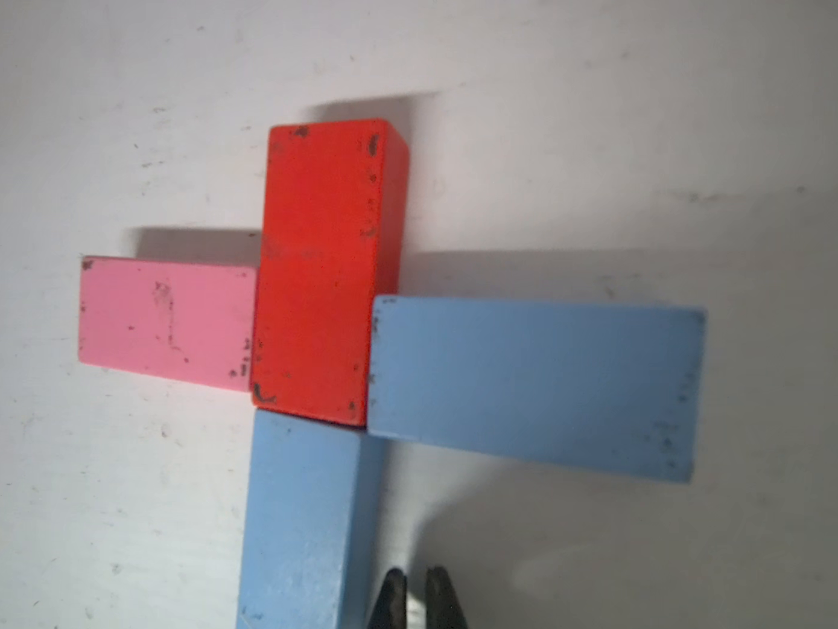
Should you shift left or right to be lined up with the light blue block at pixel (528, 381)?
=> right
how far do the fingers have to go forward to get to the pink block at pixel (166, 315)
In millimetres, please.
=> 34 millimetres
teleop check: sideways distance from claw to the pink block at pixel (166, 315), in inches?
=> left: 2.5 inches
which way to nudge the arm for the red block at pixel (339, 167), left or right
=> left
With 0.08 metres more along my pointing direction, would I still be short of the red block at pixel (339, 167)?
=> no
